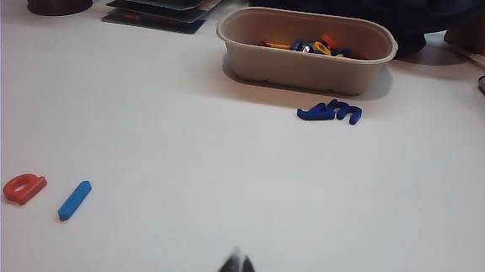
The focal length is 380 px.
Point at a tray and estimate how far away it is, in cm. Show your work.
Location: (307, 56)
Opposite edges: (224, 41), (388, 61)
Size in pixels = sqrt((388 - 224)^2 + (61 - 41)^2) = 165 px
Real size ≈ 16.2 cm
Distance from the camera = focal length * real size / size in pixels = 380 * 16.2 / 165 = 37.3 cm
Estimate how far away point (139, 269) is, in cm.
23.1
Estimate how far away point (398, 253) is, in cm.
25.3
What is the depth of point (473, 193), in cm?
30.4
